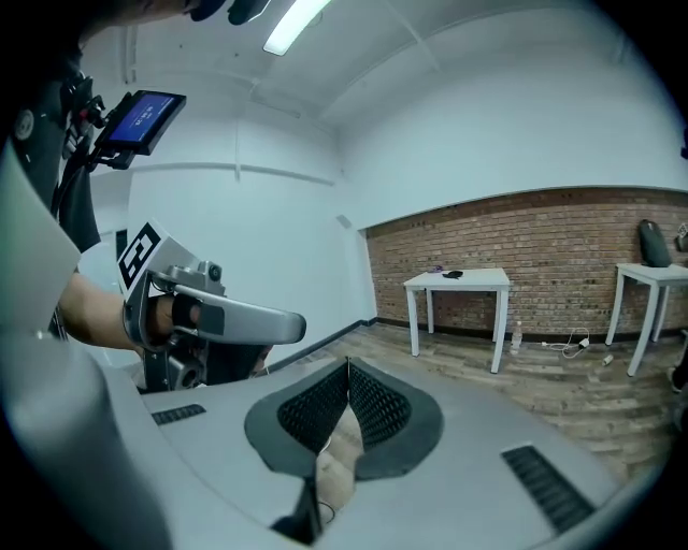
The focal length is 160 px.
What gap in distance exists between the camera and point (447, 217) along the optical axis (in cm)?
151.1

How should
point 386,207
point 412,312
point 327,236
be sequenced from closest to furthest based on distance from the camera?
point 412,312, point 386,207, point 327,236

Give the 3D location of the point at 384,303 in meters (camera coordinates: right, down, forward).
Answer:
(0.535, 0.381, 2.325)

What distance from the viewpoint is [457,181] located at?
4.078ft

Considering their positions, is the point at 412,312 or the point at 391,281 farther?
the point at 391,281

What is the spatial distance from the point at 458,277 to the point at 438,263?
0.52 meters

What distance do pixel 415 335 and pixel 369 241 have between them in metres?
1.44

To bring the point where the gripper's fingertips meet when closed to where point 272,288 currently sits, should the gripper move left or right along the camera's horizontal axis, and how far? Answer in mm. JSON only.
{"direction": "left", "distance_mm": 763}

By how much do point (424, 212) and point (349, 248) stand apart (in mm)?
1094

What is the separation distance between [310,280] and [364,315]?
1.01 meters

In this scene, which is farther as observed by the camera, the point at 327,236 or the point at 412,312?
the point at 327,236

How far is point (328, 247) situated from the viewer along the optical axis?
2.08 m

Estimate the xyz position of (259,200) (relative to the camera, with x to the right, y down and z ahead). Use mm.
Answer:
(-912, -800, 1465)

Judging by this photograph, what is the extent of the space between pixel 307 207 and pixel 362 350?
1.82 meters

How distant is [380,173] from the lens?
5.924 feet

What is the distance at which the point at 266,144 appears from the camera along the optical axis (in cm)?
143.8

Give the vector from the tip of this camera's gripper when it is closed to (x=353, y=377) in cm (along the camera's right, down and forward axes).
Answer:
(1.0, 1.2, -1.1)

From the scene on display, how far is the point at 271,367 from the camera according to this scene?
1.52 meters

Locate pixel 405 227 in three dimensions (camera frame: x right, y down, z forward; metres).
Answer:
(0.714, -0.620, 1.885)

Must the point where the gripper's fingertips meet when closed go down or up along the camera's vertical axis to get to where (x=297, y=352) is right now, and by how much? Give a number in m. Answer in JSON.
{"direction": "down", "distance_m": 0.820}

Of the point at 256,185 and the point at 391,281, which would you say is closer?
the point at 256,185

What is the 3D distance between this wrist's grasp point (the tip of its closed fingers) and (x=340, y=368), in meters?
0.01

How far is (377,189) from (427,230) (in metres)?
0.80

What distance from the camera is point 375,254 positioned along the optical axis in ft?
7.47

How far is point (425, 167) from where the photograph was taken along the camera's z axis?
1.42m

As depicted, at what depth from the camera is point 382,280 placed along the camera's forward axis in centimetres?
228.4

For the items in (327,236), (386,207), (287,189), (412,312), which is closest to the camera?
(412,312)
